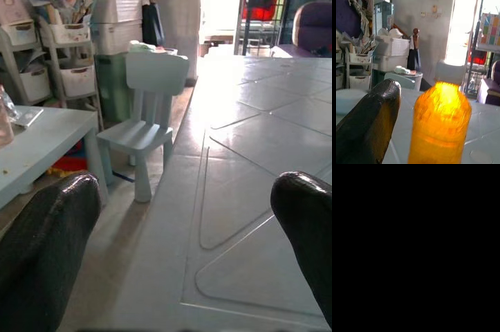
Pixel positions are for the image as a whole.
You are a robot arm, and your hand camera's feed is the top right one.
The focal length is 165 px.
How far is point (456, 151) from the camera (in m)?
0.14
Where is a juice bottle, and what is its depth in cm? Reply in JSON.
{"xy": [440, 131], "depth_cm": 12.6}
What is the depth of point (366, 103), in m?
0.07
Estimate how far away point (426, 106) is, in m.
0.13
